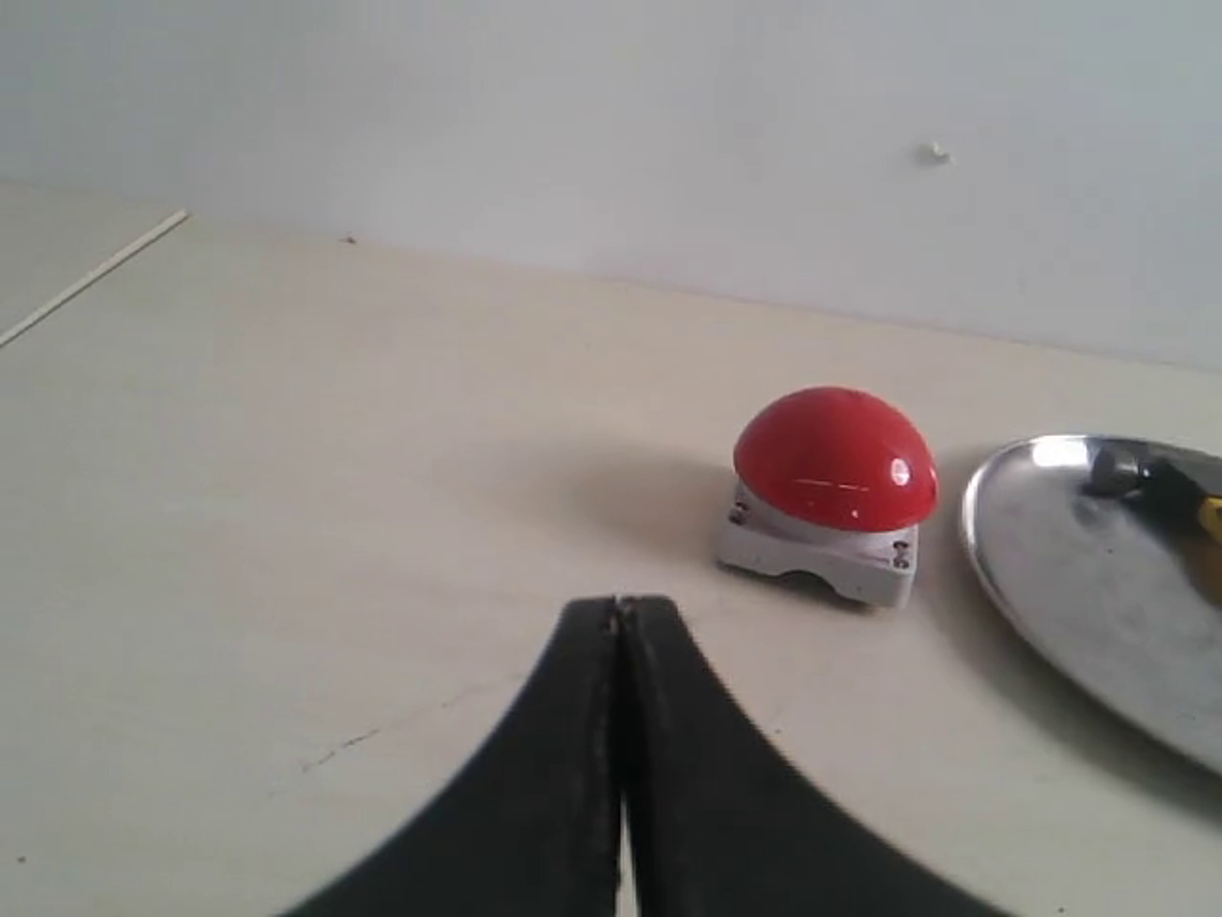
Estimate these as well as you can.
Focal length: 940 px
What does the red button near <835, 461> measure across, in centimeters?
7.8

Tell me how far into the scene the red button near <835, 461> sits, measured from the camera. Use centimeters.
35.3

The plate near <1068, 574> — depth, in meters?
0.435

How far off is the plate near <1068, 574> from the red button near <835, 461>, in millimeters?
160

